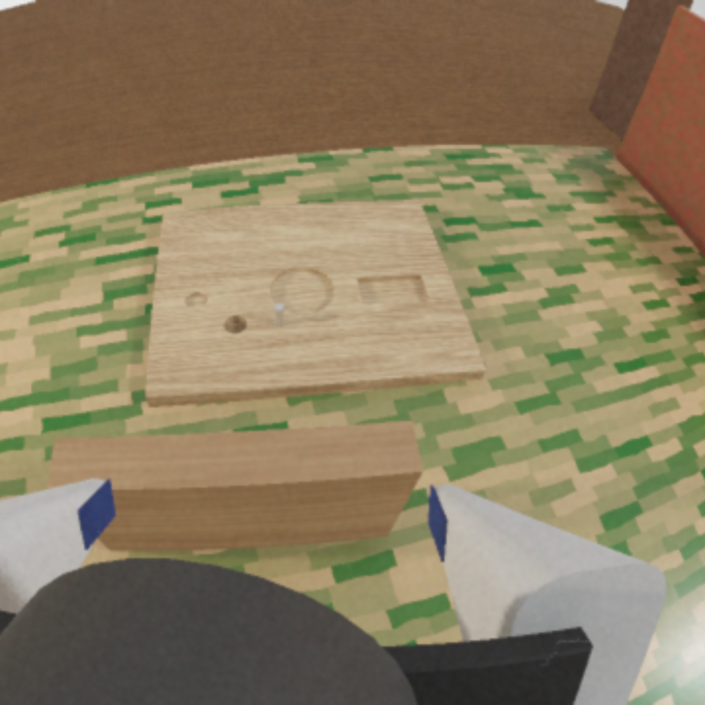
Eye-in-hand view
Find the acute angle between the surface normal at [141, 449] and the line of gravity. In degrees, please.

0°

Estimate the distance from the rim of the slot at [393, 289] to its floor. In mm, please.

5 millimetres

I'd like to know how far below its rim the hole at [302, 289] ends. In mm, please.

5 millimetres

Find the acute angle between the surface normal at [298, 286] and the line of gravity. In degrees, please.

0°

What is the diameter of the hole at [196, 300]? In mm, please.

15 millimetres

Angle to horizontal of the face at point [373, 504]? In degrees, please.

90°

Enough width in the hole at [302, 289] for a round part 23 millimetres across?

Yes

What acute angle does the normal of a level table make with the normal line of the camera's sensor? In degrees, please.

37°

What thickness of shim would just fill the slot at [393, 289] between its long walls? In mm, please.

25 millimetres

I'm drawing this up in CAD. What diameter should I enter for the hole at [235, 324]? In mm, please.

15 millimetres

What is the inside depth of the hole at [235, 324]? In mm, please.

7 millimetres

